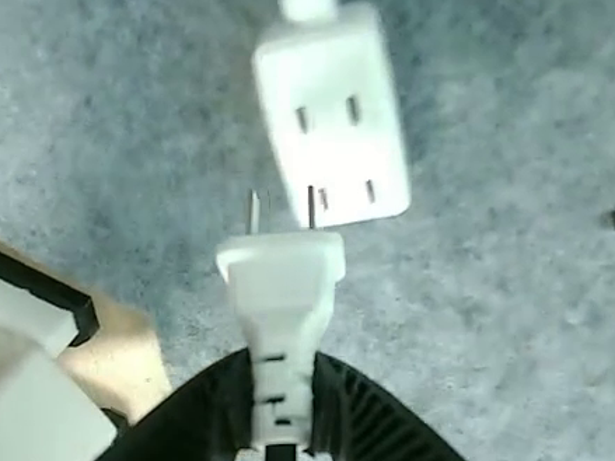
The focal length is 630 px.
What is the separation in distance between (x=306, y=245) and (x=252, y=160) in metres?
0.061

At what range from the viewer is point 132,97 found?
17.7 cm

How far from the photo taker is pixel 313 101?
0.150 m

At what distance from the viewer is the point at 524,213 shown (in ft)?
0.567

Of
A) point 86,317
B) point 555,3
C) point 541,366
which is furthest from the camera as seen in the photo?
point 86,317

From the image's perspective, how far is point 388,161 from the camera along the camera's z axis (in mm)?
153

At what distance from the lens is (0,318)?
205 millimetres

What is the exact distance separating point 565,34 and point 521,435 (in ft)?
0.427

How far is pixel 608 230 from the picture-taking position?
17.0 centimetres

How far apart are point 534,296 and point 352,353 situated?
6.1 centimetres

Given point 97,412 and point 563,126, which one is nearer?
point 563,126

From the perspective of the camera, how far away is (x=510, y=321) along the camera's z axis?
0.189 metres

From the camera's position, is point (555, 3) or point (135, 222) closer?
point (555, 3)

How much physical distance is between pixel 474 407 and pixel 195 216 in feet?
0.362

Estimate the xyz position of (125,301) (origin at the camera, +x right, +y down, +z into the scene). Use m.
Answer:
(-0.061, 0.024, 0.212)

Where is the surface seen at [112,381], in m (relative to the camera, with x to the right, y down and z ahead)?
(-0.071, 0.055, 0.232)

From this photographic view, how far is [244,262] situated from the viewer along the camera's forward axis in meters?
0.126

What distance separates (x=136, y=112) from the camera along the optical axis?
0.588 ft

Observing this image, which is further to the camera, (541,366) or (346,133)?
(541,366)

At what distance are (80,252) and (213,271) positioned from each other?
0.144 ft

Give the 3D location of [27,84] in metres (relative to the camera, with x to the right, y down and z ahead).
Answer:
(-0.078, -0.041, 0.181)

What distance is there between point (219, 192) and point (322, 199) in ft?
0.130

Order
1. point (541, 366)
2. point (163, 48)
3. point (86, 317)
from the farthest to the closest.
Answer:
point (86, 317)
point (541, 366)
point (163, 48)
